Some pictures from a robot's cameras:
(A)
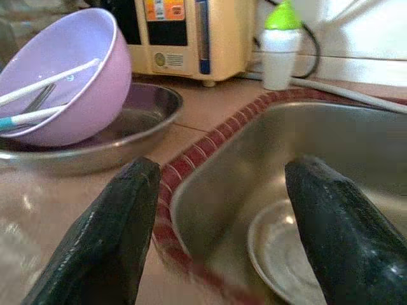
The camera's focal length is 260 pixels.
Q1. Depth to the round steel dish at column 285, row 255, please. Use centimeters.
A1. 30.2

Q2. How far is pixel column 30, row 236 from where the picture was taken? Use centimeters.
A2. 14.8

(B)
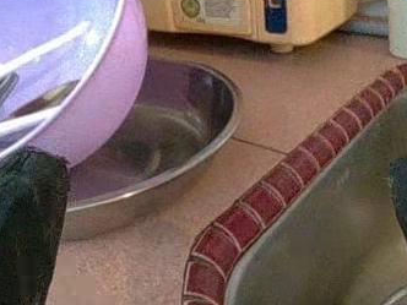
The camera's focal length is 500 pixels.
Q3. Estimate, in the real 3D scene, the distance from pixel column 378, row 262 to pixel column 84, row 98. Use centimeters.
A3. 24.7

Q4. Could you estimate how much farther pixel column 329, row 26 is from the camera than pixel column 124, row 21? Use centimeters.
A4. 15.7

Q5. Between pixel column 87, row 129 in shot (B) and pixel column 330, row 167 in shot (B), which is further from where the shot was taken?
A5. pixel column 330, row 167 in shot (B)

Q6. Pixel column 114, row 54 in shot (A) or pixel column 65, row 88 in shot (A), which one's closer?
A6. pixel column 114, row 54 in shot (A)

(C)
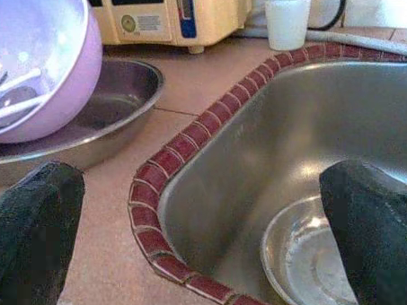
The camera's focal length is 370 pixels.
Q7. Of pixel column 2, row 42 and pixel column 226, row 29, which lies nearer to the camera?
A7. pixel column 2, row 42

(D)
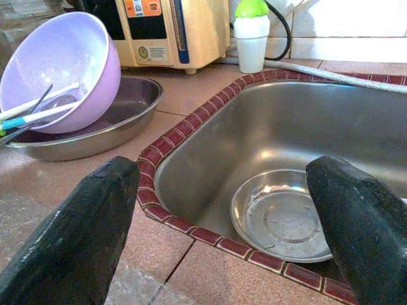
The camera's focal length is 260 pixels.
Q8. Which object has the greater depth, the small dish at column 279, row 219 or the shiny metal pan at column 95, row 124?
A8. small dish

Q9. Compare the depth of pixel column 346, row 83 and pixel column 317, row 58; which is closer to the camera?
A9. pixel column 346, row 83

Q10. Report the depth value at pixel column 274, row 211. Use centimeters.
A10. 35.6

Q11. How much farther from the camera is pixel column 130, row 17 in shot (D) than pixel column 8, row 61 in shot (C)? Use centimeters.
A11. 9.2

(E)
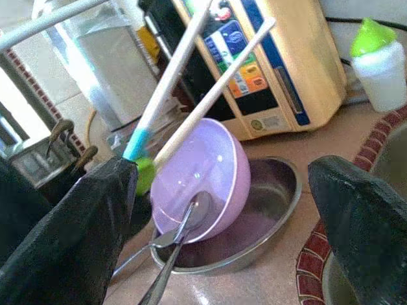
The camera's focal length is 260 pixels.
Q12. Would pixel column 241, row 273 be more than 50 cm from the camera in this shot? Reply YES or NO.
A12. NO

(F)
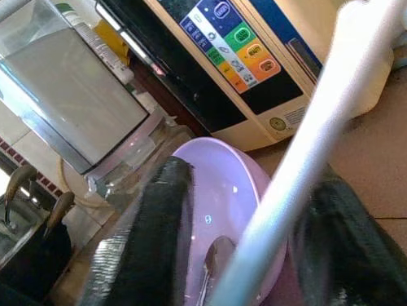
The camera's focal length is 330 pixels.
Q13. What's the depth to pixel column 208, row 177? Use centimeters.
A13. 29.0

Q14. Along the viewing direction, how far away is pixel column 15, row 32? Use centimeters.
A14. 33.4

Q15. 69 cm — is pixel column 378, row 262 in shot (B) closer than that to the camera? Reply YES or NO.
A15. YES

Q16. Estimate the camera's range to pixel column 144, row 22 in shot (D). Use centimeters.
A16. 38.6

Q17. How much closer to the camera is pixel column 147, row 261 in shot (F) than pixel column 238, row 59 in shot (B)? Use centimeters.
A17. 33.7

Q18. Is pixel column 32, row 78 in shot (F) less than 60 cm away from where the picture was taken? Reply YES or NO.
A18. YES

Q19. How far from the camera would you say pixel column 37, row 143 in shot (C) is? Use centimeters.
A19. 26.1

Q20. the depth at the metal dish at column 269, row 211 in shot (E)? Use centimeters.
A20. 28.1

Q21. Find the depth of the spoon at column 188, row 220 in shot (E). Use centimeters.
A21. 29.5

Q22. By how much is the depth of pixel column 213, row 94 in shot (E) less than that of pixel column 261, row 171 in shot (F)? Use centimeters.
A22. 7.3

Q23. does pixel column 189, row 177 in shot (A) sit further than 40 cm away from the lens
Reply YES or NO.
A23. NO

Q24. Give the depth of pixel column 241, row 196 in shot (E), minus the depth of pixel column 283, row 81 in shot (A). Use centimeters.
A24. -10.8

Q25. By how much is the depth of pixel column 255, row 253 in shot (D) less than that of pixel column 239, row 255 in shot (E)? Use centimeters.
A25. 6.7

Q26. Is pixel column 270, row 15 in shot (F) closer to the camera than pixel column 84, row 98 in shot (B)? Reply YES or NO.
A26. NO

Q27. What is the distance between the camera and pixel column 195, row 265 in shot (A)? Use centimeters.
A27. 12.9

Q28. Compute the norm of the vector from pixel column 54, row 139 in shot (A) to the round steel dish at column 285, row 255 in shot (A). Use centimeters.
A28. 27.3

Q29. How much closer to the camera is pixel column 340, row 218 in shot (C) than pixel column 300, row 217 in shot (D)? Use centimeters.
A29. 24.5

